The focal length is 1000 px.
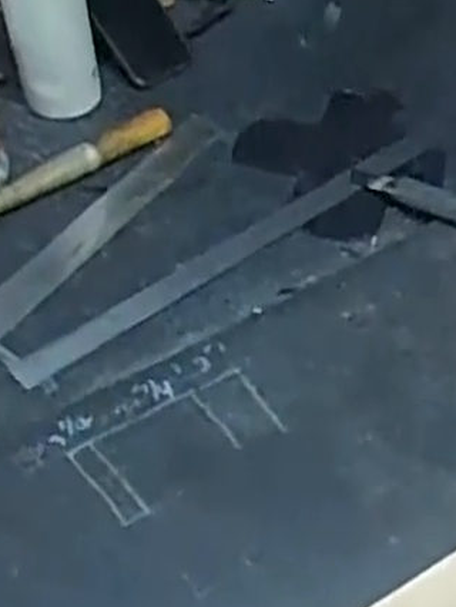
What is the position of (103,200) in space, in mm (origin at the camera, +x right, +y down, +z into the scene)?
(-120, -99, 993)

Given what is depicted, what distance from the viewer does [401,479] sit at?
2.531ft

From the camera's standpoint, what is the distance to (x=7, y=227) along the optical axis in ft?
3.198

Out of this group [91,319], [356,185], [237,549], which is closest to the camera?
[237,549]

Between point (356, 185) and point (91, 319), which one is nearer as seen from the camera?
point (91, 319)

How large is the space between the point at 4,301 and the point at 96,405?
17.7cm

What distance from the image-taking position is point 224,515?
0.733m

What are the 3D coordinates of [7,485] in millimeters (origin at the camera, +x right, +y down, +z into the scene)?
(-166, 138, 759)

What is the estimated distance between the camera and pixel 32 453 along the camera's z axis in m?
0.776

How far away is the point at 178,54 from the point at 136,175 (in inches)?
6.47

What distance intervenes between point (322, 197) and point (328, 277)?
11.5cm

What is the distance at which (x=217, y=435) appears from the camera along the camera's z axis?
78.0 centimetres

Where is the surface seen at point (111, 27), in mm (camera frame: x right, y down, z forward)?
(-115, -275, 1047)

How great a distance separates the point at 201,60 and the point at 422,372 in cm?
46.5

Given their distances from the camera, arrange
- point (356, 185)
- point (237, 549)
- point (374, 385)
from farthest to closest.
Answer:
point (356, 185), point (374, 385), point (237, 549)

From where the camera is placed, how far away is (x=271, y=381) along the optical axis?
824 millimetres

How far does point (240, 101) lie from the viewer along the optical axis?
1076 mm

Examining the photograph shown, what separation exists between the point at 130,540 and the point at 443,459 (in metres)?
0.255

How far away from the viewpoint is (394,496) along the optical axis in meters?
0.760

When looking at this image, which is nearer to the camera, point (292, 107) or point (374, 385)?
point (374, 385)

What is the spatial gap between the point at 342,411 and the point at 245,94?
41.8cm

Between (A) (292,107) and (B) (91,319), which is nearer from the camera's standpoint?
(B) (91,319)

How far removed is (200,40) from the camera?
111.4cm
